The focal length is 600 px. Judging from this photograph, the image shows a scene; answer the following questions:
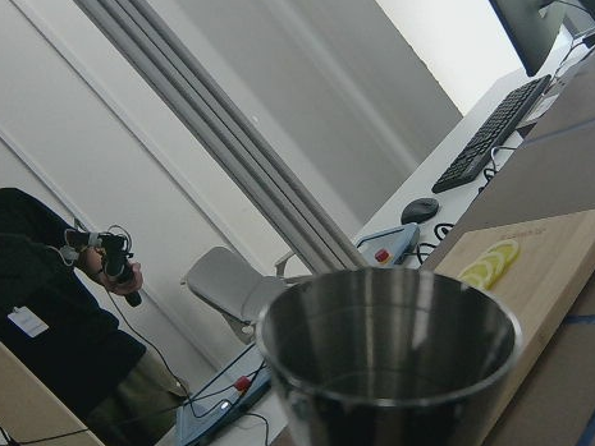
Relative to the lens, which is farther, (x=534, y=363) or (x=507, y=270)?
(x=507, y=270)

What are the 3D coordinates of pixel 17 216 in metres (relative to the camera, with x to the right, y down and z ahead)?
(-0.796, -0.020, 1.745)

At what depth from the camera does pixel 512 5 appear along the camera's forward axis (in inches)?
43.76

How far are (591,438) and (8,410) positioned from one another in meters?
1.076

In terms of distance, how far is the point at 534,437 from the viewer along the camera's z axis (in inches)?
17.53

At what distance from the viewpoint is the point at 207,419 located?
1.158 m

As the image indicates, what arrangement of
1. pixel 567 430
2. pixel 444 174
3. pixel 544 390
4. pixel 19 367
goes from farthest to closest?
pixel 444 174, pixel 19 367, pixel 544 390, pixel 567 430

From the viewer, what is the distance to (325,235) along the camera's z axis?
0.764m

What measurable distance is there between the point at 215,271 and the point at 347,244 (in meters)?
1.628

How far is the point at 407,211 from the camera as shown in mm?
1359

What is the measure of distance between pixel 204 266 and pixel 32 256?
114.4 centimetres

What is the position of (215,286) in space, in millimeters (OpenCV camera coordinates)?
(-306, 239, 2272)

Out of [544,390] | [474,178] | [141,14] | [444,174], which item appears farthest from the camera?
[444,174]

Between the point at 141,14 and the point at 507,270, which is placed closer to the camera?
the point at 507,270

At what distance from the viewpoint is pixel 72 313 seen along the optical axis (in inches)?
62.99

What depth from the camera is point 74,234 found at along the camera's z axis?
4.179ft

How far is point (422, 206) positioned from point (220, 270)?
1.216 m

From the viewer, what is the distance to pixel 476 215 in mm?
863

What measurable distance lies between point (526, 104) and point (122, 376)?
49.34 inches

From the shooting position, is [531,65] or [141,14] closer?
[141,14]

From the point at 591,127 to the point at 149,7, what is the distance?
619 mm

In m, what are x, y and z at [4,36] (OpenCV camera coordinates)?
(-1.218, -0.779, 2.516)

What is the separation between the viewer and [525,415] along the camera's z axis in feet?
1.541
